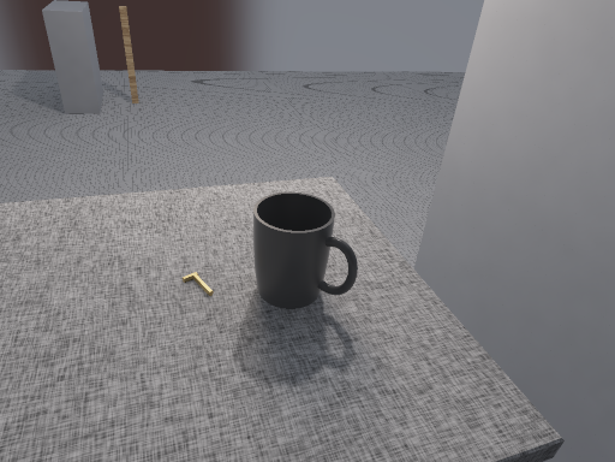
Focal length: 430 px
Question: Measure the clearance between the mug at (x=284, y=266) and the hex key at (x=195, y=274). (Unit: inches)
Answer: approximately 1.9 inches

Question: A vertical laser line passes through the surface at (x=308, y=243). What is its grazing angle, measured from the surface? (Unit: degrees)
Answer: approximately 0°

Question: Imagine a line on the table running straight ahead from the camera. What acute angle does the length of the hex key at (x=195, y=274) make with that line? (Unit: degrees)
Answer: approximately 43°

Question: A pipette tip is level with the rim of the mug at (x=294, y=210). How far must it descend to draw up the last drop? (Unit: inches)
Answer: approximately 3.9 inches

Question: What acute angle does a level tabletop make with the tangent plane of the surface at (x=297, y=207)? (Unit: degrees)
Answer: approximately 90°

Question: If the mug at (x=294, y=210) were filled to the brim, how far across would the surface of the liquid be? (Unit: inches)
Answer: approximately 3.1 inches

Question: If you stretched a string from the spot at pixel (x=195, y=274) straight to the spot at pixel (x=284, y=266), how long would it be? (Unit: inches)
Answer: approximately 5.0 inches

